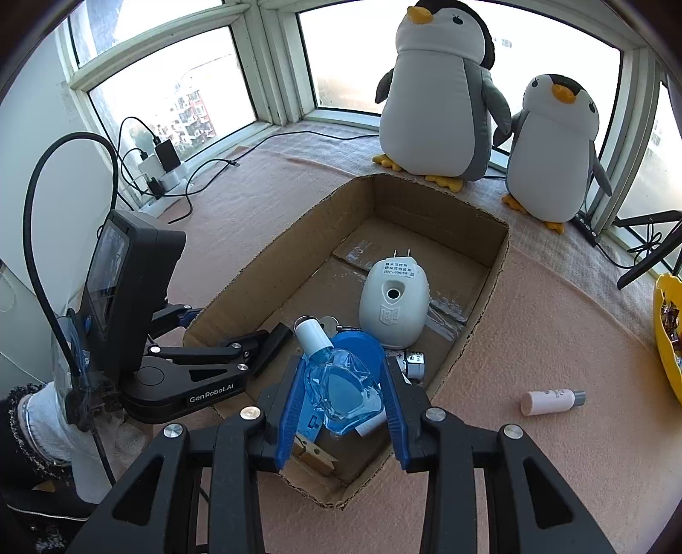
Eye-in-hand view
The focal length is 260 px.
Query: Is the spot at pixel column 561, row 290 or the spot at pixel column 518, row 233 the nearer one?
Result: spot at pixel column 561, row 290
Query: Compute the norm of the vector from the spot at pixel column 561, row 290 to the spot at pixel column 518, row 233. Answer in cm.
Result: 9.5
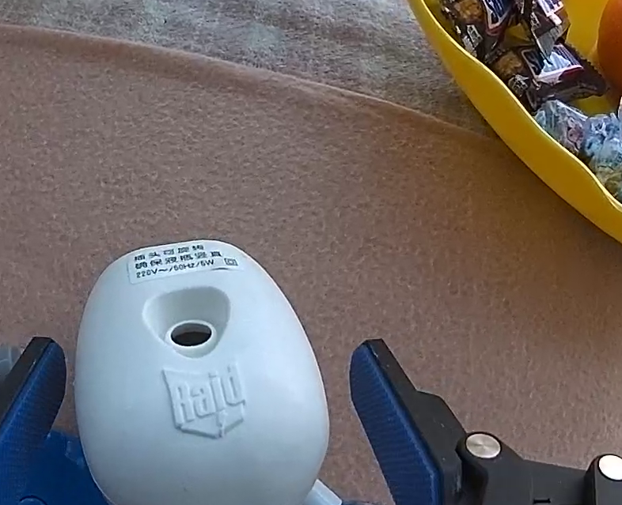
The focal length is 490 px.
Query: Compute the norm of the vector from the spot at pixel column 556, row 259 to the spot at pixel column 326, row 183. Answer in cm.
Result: 10.1
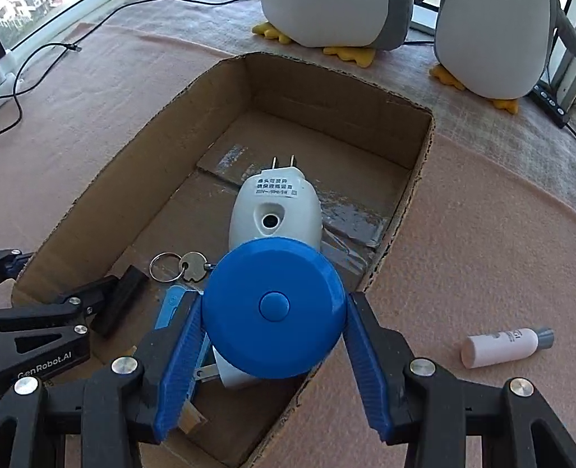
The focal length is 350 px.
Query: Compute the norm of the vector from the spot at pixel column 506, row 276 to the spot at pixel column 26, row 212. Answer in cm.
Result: 41.5
